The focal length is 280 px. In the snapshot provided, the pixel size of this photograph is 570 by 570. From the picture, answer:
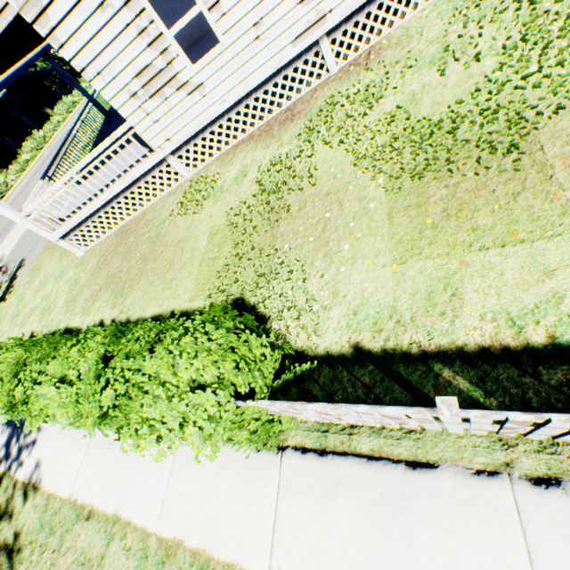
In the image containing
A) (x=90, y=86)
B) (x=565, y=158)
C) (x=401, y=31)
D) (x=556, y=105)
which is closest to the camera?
(x=565, y=158)

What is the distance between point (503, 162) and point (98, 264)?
10.4 m

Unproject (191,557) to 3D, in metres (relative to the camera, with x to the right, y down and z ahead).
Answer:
(-1.09, 3.20, 3.35)

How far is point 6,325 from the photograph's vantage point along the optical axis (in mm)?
10641

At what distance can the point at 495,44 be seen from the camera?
5.04 meters

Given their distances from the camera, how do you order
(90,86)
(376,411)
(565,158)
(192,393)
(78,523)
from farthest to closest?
(90,86) > (78,523) > (565,158) > (192,393) > (376,411)

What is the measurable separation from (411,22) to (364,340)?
25.7ft

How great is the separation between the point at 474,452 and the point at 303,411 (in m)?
1.60

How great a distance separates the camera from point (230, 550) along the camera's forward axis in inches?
125

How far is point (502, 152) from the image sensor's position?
3.93m

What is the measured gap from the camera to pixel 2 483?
5895 millimetres

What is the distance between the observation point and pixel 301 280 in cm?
461

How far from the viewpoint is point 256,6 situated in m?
6.18

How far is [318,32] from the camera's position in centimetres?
664

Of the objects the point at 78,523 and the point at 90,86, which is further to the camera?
the point at 90,86

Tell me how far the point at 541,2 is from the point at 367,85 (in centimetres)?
300

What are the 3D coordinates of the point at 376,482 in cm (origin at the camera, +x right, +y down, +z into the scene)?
(91, 196, 283)

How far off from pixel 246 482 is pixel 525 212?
471cm

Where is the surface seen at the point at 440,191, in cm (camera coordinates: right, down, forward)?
(228, -138, 418)

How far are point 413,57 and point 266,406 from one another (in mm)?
7467

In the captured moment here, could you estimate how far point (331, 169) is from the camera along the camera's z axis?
5559 millimetres

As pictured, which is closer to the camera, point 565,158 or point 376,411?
point 376,411

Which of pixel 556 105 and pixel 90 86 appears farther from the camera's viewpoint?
pixel 90 86
